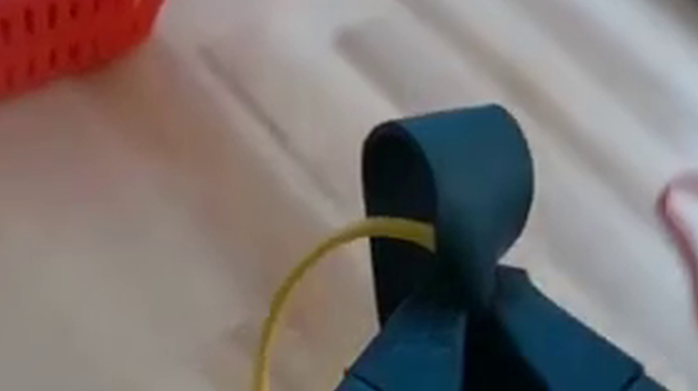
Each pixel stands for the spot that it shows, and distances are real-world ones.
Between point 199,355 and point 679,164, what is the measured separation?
8.13 inches

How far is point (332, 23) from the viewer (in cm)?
32.5

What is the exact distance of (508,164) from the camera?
0.110m

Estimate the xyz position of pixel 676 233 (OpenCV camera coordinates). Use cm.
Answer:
(12.7, 1.5, 30.2)

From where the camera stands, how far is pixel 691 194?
1.035 feet

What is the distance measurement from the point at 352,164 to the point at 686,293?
13.1 centimetres

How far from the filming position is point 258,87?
0.299 meters

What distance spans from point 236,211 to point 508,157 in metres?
0.169

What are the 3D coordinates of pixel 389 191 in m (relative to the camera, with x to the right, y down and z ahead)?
(0.006, -0.001, 0.112)

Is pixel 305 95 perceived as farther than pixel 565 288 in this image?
Yes

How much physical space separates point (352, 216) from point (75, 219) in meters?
0.089

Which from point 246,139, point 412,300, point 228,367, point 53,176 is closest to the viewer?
point 412,300

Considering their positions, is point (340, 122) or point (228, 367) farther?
point (340, 122)

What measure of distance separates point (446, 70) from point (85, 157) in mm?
143

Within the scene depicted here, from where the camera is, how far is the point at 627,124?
329 mm

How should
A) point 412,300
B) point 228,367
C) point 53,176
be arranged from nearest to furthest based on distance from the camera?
1. point 412,300
2. point 228,367
3. point 53,176

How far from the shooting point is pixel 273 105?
0.971 feet

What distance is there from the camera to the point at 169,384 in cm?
23.4

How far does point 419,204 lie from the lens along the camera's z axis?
10.7 cm

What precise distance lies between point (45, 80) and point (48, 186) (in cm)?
4.0

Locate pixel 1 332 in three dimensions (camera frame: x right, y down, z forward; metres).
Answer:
(-0.096, 0.038, 0.232)

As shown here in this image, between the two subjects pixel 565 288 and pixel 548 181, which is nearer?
pixel 565 288

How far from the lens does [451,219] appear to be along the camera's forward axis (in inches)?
4.03
